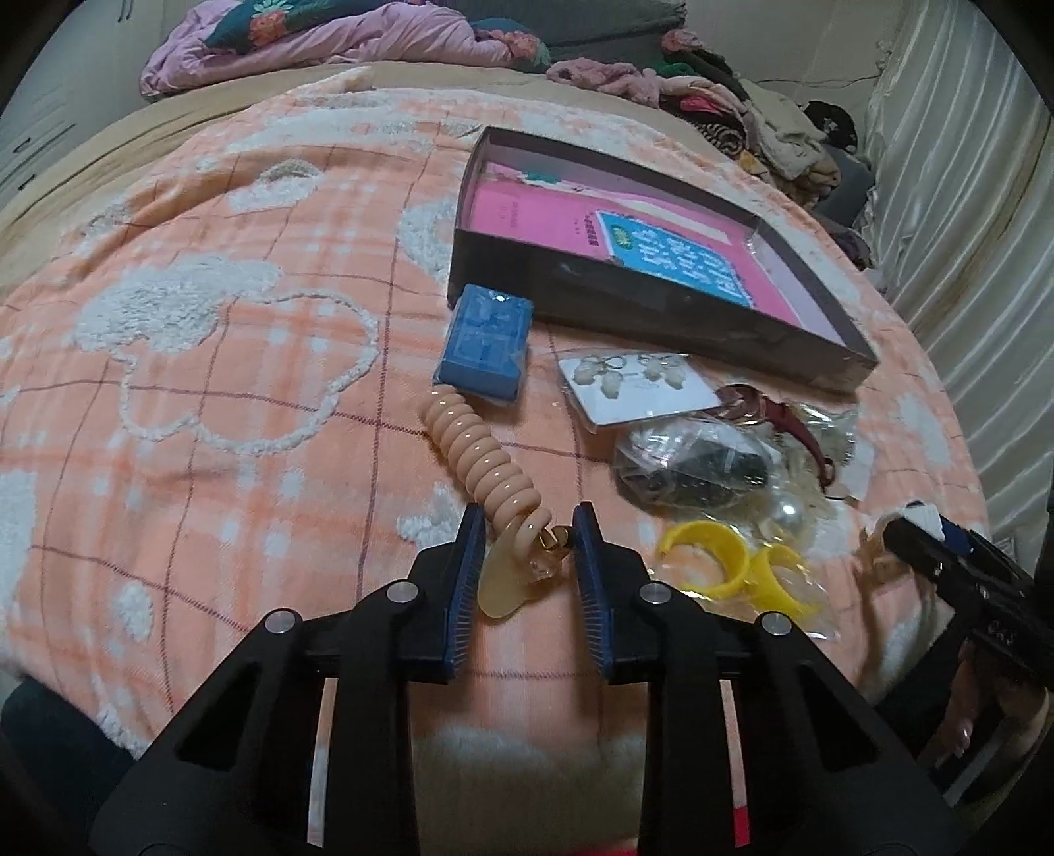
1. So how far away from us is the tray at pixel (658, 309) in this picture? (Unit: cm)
about 18.4 cm
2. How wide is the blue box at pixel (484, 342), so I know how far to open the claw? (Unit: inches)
about 1.2 in
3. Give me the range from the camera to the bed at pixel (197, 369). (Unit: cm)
about 12.8 cm
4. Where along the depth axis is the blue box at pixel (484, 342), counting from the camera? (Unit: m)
about 0.146 m
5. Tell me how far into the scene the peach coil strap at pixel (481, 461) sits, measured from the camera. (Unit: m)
about 0.127 m
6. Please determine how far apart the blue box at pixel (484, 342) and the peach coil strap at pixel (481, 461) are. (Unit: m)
about 0.046 m
